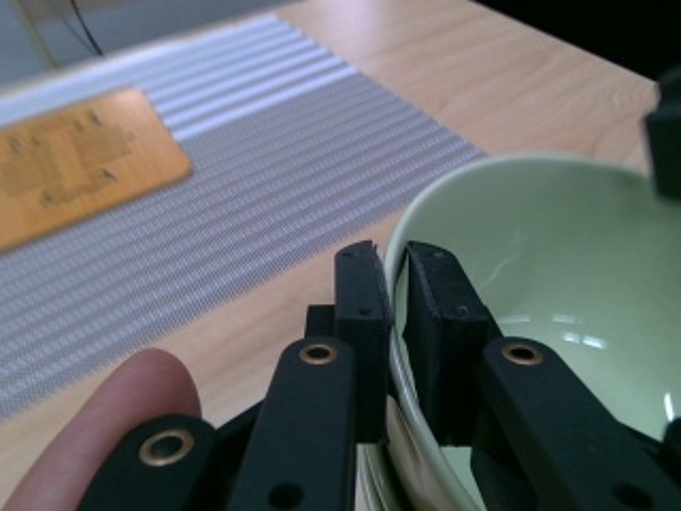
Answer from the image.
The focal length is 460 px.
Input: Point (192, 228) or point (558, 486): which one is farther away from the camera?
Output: Point (192, 228)
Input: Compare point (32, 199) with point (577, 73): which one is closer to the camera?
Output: Point (32, 199)
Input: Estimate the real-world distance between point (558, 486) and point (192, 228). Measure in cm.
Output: About 25.5 cm
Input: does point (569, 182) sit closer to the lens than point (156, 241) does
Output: Yes
